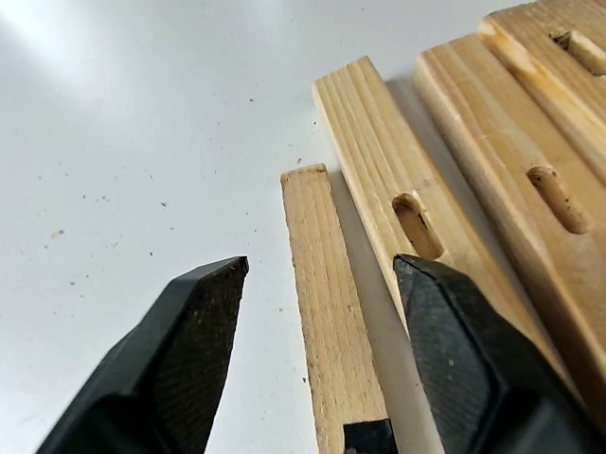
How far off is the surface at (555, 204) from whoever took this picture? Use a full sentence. The camera sees the surface at (555, 204) at a depth of 112 mm.
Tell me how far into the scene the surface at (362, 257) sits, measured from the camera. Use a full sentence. Judging by eye, the surface at (362, 257) is 132 mm from the camera.
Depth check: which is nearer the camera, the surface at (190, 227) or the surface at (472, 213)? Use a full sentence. From the camera's viewpoint, the closer of the surface at (190, 227) and the surface at (472, 213) is the surface at (472, 213).
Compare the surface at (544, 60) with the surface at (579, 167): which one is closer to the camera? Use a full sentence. The surface at (544, 60) and the surface at (579, 167) differ in depth, and the closer of them is the surface at (579, 167).
